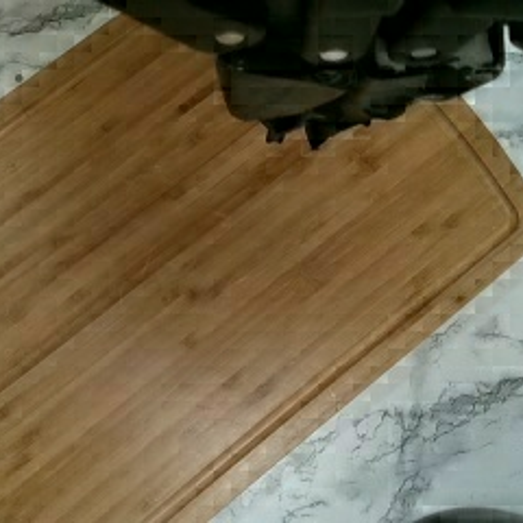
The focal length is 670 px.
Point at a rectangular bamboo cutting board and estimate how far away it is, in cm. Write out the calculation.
Position in the image: (166, 295)
Edge pixels: (31, 79), (296, 443)
Apparent size = √((296 − 31)² + (443 − 79)²) = 450 px
True size ≈ 29.6 cm
Distance from the camera = focal length × true size ÷ apparent size = 670 × 29.6 ÷ 450 = 44.1 cm
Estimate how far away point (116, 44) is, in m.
0.464
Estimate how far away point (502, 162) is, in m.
0.436
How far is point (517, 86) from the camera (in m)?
0.462
